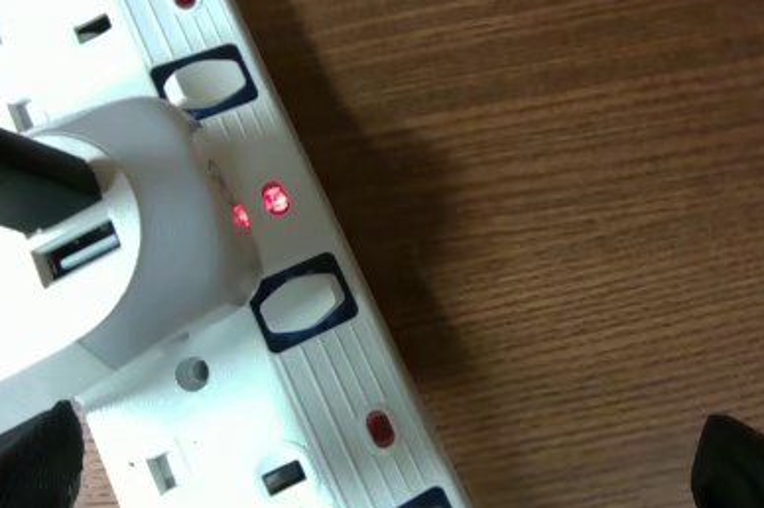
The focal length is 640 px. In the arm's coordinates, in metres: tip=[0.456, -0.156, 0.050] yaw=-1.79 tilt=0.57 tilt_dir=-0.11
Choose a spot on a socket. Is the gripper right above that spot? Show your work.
Socket: at (316, 351)
Going straight down, the gripper lands at: (400, 402)
Error right in the picture ≈ -0.018 m
Error up in the picture ≈ 0.010 m
Picture right, in the arm's axes = (cos(yaw), sin(yaw)) = (cos(-1.79), sin(-1.79)) = (-0.217, -0.976)
Picture up, in the arm's axes = (-sin(yaw), cos(yaw)) = (0.976, -0.217)
Move = error right · picture right + error up · picture up = -0.018 · (-0.217, -0.976) + 0.010 · (0.976, -0.217) = (0.014, 0.015) m
Target = tip + move = (0.456, -0.156) + (0.014, 0.015) = (0.470, -0.141) m
Length of the move = √(0.014² + 0.015²) = 0.021 m
Lined up (within 0.02 m)? 0.021 ≥ 0.02, so no
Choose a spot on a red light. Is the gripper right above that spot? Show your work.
Red light: at (276, 197)
Going straight down, the gripper lands at: (400, 402)
Error right in the picture ≈ -0.027 m
Error up in the picture ≈ 0.043 m
Picture right, in the arm's axes = (cos(yaw), sin(yaw)) = (cos(-1.79), sin(-1.79)) = (-0.217, -0.976)
Picture up, in the arm's axes = (-sin(yaw), cos(yaw)) = (0.976, -0.217)
Move = error right · picture right + error up · picture up = -0.027 · (-0.217, -0.976) + 0.043 · (0.976, -0.217) = (0.048, 0.017) m
Target = tip + move = (0.456, -0.156) + (0.048, 0.017) = (0.504, -0.139) m
Length of the move = √(0.048² + 0.017²) = 0.051 m
Lined up (within 0.02 m)? 0.051 ≥ 0.02, so no
